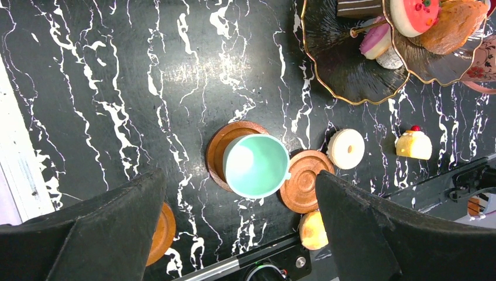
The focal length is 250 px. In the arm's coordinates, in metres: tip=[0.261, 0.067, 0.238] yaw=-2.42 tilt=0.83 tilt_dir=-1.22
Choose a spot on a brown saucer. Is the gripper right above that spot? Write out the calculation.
Brown saucer: pixel (310, 161)
Going straight down, the gripper lands at: (183, 137)
Gap right in the image: about 0.208 m
Gap up in the image: about -0.046 m
Image right, in the arm's axes = (cos(yaw), sin(yaw)) = (cos(-2.42), sin(-2.42)) = (-0.751, -0.661)
Image up, in the arm's axes = (-sin(yaw), cos(yaw)) = (0.661, -0.751)
Move = gap right * image right + gap up * image up = 0.208 * (-0.751, -0.661) + (-0.046) * (0.661, -0.751) = (-0.187, -0.103) m
New position = tip + move = (0.261, 0.067) + (-0.187, -0.103) = (0.074, -0.036) m
Length of the move = sqrt((-0.187)^2 + (-0.103)^2) = 0.213 m
Lined up (within 0.02 m)? 0.213 >= 0.02, so no
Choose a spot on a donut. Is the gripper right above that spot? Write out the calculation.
Donut: pixel (347, 143)
Going straight down, the gripper lands at: (183, 137)
Gap right in the image: about 0.266 m
Gap up in the image: about -0.017 m
Image right, in the arm's axes = (cos(yaw), sin(yaw)) = (cos(-2.42), sin(-2.42)) = (-0.751, -0.661)
Image up, in the arm's axes = (-sin(yaw), cos(yaw)) = (0.661, -0.751)
Move = gap right * image right + gap up * image up = 0.266 * (-0.751, -0.661) + (-0.017) * (0.661, -0.751) = (-0.211, -0.163) m
New position = tip + move = (0.261, 0.067) + (-0.211, -0.163) = (0.050, -0.096) m
Length of the move = sqrt((-0.211)^2 + (-0.163)^2) = 0.267 m
Lined up (within 0.02 m)? 0.267 >= 0.02, so no
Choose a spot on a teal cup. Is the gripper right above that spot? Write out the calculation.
Teal cup: pixel (255, 159)
Going straight down, the gripper lands at: (183, 137)
Gap right in the image: about 0.105 m
Gap up in the image: about -0.035 m
Image right, in the arm's axes = (cos(yaw), sin(yaw)) = (cos(-2.42), sin(-2.42)) = (-0.751, -0.661)
Image up, in the arm's axes = (-sin(yaw), cos(yaw)) = (0.661, -0.751)
Move = gap right * image right + gap up * image up = 0.105 * (-0.751, -0.661) + (-0.035) * (0.661, -0.751) = (-0.102, -0.043) m
New position = tip + move = (0.261, 0.067) + (-0.102, -0.043) = (0.159, 0.024) m
Length of the move = sqrt((-0.102)^2 + (-0.043)^2) = 0.111 m
Lined up (within 0.02 m)? 0.111 >= 0.02, so no
